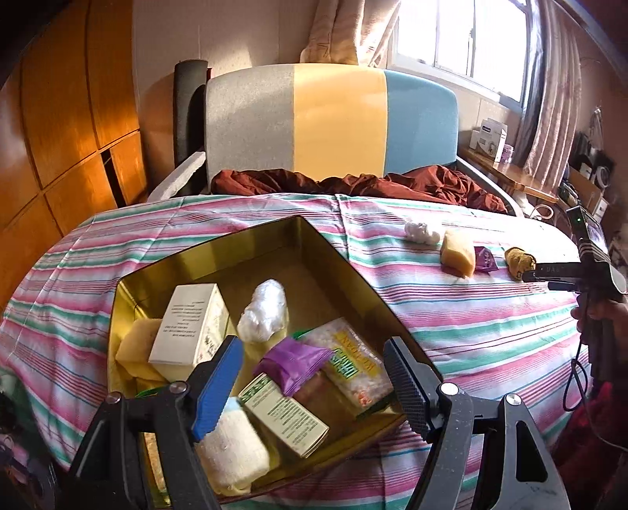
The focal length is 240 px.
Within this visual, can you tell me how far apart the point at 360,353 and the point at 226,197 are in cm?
41.1

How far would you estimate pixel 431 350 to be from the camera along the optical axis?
232 millimetres

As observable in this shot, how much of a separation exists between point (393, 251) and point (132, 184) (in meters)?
1.24

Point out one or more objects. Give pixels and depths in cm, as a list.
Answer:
- green box (284, 418): 15.5 cm
- white box (188, 324): 19.7 cm
- gold tin (327, 269): 30.4 cm
- plastic wad (262, 310): 23.1 cm
- rolled sock (231, 443): 13.0 cm
- purple packet (292, 363): 18.4 cm

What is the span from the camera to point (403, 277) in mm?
314

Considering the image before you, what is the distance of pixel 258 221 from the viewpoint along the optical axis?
40.7cm

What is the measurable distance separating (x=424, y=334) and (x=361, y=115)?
888 mm

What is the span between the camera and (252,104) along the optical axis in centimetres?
75.9

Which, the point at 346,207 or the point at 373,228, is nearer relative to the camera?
the point at 373,228

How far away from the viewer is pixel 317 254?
31.6cm

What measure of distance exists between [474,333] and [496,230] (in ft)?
1.15

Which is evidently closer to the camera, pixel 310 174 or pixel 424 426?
pixel 424 426

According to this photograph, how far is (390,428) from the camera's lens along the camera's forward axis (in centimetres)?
16.3

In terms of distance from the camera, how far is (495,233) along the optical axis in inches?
16.88

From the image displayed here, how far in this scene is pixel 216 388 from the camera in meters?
0.08

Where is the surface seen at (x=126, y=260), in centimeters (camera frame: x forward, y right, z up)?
(33.7, -33.3, 2.5)

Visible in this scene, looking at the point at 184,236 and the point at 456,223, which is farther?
the point at 456,223

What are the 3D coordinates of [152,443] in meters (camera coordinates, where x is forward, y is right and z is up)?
(0.137, -0.142, -0.150)
